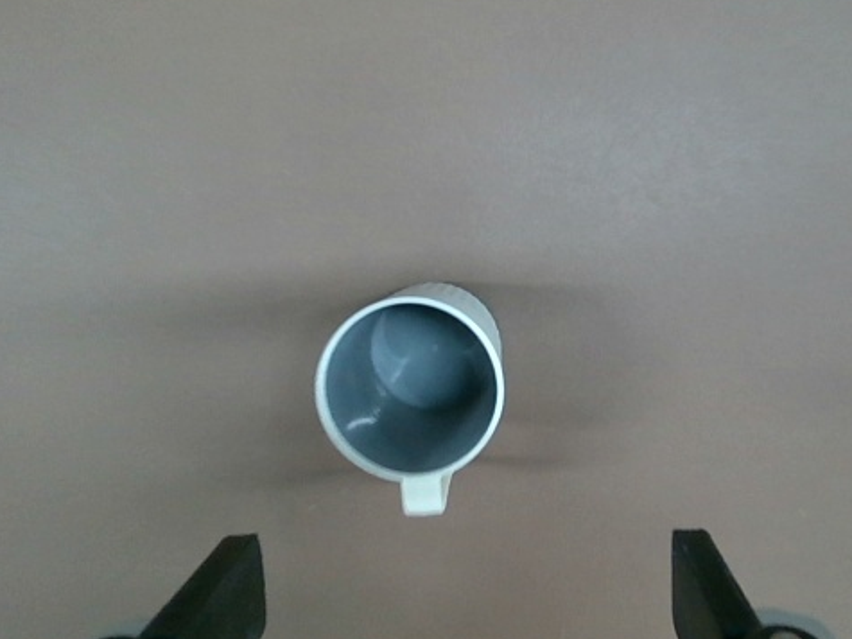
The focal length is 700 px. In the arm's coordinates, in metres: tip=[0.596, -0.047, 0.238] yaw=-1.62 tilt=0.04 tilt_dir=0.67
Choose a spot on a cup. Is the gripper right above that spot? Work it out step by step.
Cup: at (411, 379)
Going straight down, the gripper lands at: (495, 398)
Gap right in the picture ≈ -0.052 m
Gap up in the picture ≈ -0.012 m (measured parallel to the ground, though from here the point appears above the landing spot)
Picture right, in the arm's axes = (cos(yaw), sin(yaw)) = (cos(-1.62), sin(-1.62)) = (-0.049, -0.999)
Picture up, in the arm's axes = (-sin(yaw), cos(yaw)) = (0.999, -0.049)
Move = gap right × picture right + gap up × picture up = -0.052 × (-0.049, -0.999) + (-0.012) × (0.999, -0.049) = (-0.009, 0.053) m
Goal = tip + move = (0.596, -0.047) + (-0.009, 0.053) = (0.587, 0.006) m
Distance to move = √((-0.009)² + 0.053²) = 0.054 m
Lined up (within 0.02 m)? 0.054 ≥ 0.02, so no
